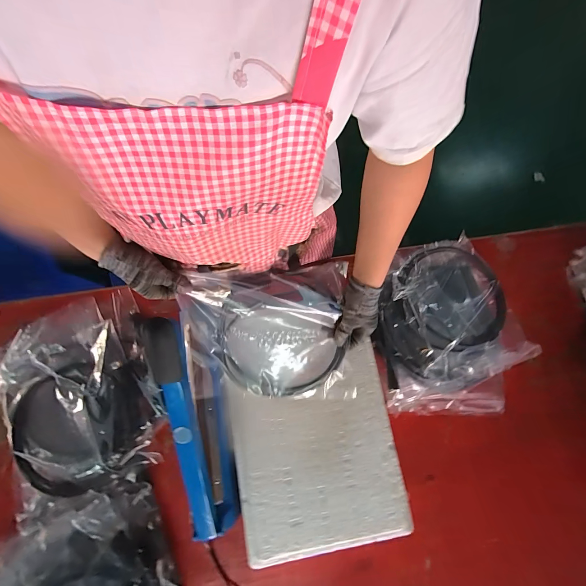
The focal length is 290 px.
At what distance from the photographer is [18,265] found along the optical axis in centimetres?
96.0

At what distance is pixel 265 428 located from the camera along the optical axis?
51.3 cm

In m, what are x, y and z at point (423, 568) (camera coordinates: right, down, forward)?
(0.234, 0.494, 0.513)

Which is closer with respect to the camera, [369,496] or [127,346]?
[369,496]

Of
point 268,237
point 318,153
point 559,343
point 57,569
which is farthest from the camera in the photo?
point 559,343

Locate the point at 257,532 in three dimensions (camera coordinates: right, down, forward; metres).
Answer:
(-0.059, 0.402, 0.480)

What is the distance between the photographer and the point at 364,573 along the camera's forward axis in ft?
1.668

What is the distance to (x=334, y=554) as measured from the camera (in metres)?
0.513

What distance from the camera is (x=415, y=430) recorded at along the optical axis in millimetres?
576

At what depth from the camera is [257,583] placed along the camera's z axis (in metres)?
0.513

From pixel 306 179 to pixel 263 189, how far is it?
0.045 meters

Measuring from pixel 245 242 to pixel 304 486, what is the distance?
426mm

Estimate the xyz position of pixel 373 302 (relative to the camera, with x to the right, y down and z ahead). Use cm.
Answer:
(12.6, 1.4, 44.8)

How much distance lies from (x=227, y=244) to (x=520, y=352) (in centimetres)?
58.6

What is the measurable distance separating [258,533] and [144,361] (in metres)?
0.368

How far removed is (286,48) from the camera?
0.614ft

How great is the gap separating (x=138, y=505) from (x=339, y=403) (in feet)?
1.358

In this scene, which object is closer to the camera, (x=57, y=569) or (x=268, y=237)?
(x=268, y=237)

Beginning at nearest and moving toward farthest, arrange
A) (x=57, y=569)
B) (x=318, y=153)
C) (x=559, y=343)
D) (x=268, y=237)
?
(x=318, y=153) → (x=268, y=237) → (x=57, y=569) → (x=559, y=343)

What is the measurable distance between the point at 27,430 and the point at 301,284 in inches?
22.99

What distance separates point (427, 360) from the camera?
53.5 centimetres

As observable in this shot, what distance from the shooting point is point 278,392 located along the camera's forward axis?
515 millimetres

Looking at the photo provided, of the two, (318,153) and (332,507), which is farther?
(332,507)
